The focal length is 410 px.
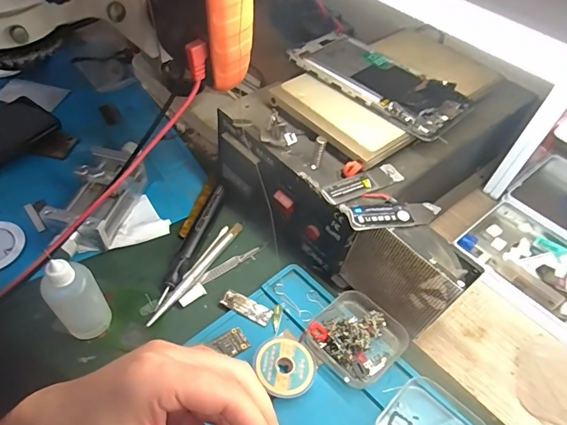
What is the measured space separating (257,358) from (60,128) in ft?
1.105

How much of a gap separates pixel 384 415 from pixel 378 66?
28.5 cm

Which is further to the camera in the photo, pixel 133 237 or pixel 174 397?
pixel 133 237

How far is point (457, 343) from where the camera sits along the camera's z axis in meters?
0.336

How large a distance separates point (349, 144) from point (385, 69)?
10.1 cm

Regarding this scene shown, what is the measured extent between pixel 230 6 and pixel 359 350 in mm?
247

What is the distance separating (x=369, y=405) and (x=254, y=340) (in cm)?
9.7

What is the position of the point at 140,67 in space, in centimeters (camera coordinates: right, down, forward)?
(-18.7, -18.6, 53.0)

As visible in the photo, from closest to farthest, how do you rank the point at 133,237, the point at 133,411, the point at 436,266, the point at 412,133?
the point at 133,411 → the point at 436,266 → the point at 412,133 → the point at 133,237

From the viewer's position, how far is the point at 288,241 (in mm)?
364

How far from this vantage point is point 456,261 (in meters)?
0.284

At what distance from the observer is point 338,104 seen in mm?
353

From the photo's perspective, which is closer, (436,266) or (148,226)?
(436,266)

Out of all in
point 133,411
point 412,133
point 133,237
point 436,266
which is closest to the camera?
point 133,411

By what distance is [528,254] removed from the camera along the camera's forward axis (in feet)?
1.303

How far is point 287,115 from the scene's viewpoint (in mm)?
356

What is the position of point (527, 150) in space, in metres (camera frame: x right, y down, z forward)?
(0.221, -0.054, 0.404)

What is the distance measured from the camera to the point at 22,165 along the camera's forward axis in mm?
410

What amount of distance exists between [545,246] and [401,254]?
0.202 m

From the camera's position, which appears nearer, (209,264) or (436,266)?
(436,266)

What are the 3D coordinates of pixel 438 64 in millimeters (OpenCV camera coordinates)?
(146, -140, 423)

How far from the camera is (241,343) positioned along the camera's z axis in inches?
12.18

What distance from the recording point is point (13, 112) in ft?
1.443
